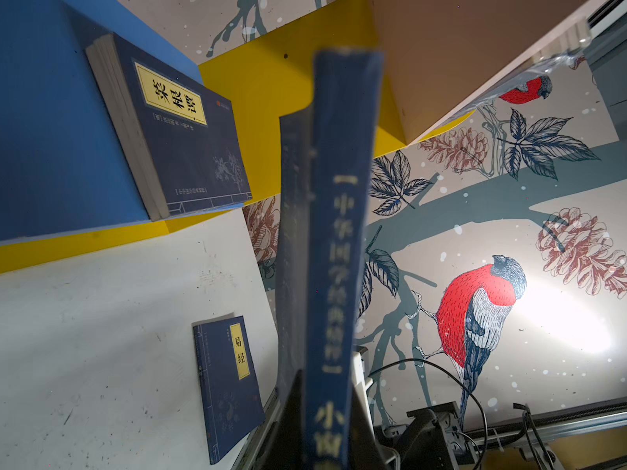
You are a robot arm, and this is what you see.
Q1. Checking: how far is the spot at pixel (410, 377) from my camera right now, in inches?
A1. 28.9 in.

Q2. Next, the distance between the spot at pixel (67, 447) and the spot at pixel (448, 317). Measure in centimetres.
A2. 73.6 cm.

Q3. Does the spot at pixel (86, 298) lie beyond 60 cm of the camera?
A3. No.

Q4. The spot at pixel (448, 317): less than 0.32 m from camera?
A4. No.

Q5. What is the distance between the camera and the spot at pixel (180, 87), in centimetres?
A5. 26.2 cm.

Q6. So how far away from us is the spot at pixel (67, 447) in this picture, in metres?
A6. 0.246 m.

